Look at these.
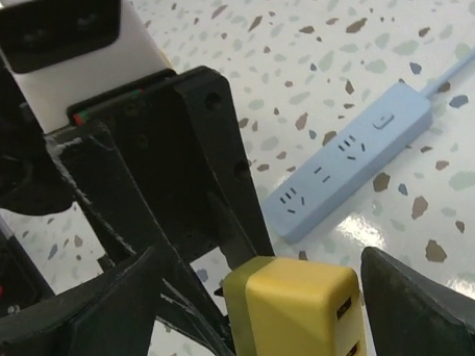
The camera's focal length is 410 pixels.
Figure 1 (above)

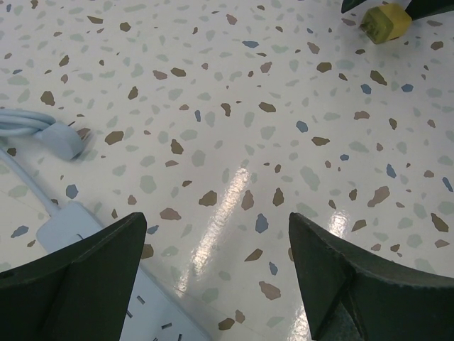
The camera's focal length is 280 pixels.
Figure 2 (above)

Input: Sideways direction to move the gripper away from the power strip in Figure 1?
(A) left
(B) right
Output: (A) left
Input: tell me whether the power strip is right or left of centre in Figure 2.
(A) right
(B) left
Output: (B) left
